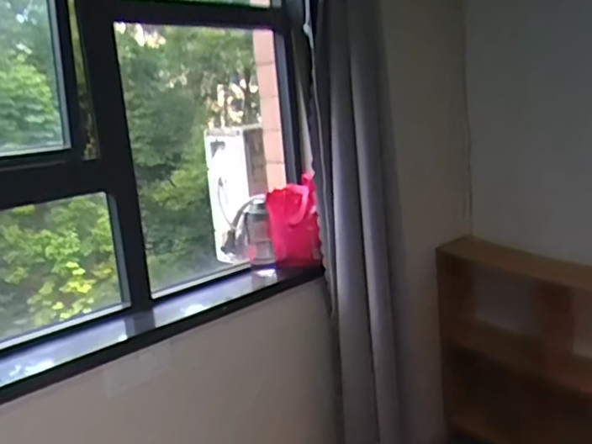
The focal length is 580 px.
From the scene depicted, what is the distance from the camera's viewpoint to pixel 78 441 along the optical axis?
4.038ft

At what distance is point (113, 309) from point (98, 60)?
60.5 cm

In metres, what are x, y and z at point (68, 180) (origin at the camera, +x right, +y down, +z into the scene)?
(-0.512, -0.094, 1.299)

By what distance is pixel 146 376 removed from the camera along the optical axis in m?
1.307

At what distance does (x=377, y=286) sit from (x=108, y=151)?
88.4 centimetres

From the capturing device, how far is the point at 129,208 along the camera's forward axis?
55.59 inches

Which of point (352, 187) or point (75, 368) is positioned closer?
point (75, 368)

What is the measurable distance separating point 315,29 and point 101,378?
104.9cm

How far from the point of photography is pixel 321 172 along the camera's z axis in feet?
5.374

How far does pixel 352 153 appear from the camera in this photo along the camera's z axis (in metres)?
1.625

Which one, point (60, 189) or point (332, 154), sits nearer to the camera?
point (60, 189)

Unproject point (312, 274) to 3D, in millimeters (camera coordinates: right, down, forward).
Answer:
(48, 152, 1673)

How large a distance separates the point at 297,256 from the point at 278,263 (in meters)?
0.058

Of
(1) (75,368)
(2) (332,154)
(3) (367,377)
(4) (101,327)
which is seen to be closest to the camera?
(1) (75,368)

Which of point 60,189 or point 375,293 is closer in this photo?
point 60,189

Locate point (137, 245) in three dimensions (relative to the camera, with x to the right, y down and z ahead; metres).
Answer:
(-0.390, 0.059, 1.418)

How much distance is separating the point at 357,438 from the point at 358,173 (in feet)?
2.664

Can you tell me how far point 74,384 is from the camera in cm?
120.5

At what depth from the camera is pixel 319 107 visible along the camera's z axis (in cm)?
161.7

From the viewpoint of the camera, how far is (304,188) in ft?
5.662

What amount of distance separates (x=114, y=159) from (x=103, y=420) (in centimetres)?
60.2

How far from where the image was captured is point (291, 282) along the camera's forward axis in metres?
1.668

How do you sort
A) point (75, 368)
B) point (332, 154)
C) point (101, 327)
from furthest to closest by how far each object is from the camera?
point (332, 154) > point (101, 327) > point (75, 368)
